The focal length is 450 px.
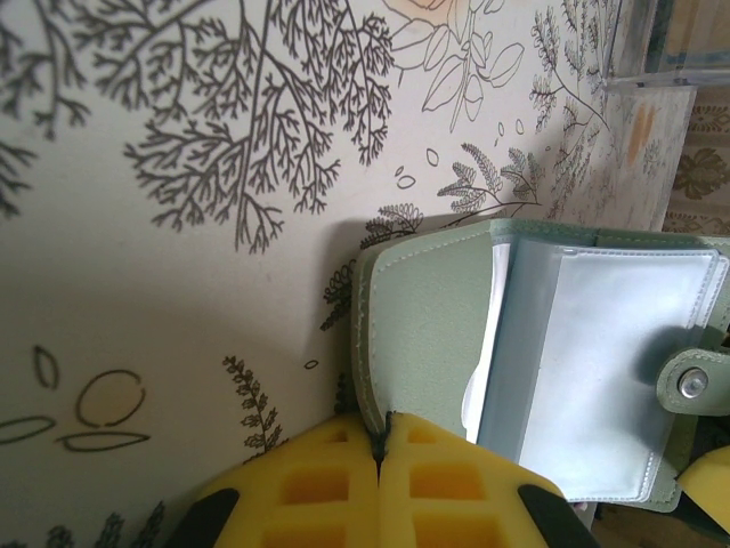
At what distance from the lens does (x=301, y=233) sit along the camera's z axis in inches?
2.72

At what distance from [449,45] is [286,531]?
0.090 meters

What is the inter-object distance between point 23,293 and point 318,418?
0.054m

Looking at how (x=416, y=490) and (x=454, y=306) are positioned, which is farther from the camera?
(x=454, y=306)

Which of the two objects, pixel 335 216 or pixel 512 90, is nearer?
pixel 335 216

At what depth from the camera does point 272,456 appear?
7.3cm

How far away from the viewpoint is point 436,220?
0.332 ft

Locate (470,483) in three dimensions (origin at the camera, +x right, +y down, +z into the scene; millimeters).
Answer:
(16, 32, 69)

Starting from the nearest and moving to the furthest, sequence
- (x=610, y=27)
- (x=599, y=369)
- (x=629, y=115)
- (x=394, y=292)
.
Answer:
(x=394, y=292) → (x=599, y=369) → (x=610, y=27) → (x=629, y=115)

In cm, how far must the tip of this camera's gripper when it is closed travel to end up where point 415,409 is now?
1.1

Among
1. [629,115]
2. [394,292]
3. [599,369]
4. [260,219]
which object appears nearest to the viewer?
[260,219]

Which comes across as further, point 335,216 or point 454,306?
point 454,306

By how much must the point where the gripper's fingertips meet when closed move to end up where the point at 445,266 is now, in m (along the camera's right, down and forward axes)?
(0.015, -0.036, 0.004)

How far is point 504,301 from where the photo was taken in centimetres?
12.9

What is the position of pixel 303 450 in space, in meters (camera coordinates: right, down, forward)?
(-0.011, 0.029, 0.074)

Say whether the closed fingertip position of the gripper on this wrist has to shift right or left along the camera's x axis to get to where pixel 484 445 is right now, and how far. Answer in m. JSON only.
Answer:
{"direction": "right", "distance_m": 0.035}

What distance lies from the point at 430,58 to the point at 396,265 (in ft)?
0.132

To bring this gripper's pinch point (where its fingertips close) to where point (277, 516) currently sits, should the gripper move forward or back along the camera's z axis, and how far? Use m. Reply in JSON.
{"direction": "back", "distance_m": 0.036}

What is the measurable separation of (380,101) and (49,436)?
0.066 metres

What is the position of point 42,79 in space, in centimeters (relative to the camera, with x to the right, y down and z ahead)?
(-2.9, -1.7, 3.9)

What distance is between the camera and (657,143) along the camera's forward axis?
0.361 meters

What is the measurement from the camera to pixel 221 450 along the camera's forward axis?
0.067 m

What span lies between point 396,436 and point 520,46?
102mm

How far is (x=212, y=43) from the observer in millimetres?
51

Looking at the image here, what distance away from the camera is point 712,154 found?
0.579m

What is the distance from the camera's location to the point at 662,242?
0.126 m
